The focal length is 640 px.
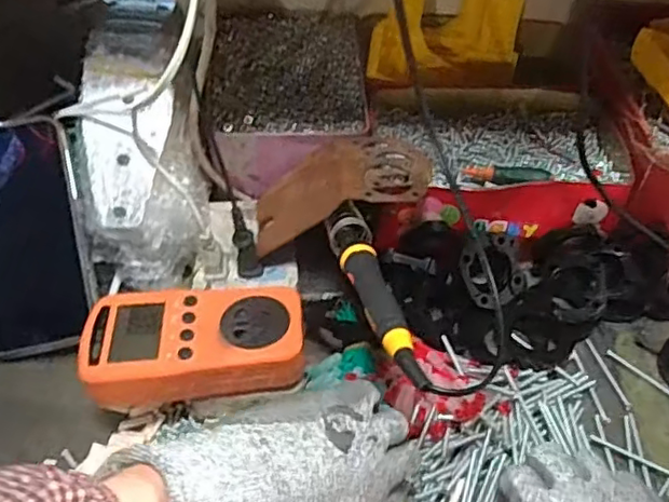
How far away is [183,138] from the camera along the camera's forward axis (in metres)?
0.503

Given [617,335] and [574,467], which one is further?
[617,335]

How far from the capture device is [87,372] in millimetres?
386

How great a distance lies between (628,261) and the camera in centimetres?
49.4

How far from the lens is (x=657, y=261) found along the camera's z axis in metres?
0.490

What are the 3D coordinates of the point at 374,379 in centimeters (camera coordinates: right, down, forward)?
(2.7, 8.6, 42.5)

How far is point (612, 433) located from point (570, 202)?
17.7 centimetres

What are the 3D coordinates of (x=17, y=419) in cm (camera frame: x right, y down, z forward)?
(-20.0, 10.8, 43.7)

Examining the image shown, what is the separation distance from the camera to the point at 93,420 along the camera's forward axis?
43.6cm

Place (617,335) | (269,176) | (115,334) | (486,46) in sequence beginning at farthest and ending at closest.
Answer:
(486,46) → (269,176) → (617,335) → (115,334)

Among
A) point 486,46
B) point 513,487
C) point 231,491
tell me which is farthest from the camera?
point 486,46

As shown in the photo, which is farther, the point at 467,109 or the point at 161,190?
the point at 467,109

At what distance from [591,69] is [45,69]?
50.6cm

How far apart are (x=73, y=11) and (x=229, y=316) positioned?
371 mm

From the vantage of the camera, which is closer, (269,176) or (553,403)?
(553,403)

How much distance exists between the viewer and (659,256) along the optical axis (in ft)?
1.606

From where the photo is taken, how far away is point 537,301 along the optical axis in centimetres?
49.1

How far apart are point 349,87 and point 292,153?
111 millimetres

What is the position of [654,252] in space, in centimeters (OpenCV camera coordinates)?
(26.0, 0.0, 49.2)

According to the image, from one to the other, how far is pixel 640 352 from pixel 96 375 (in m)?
0.375

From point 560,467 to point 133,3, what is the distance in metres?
0.434

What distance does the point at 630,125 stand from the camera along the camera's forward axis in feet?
1.644

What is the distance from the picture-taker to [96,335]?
40.4 centimetres
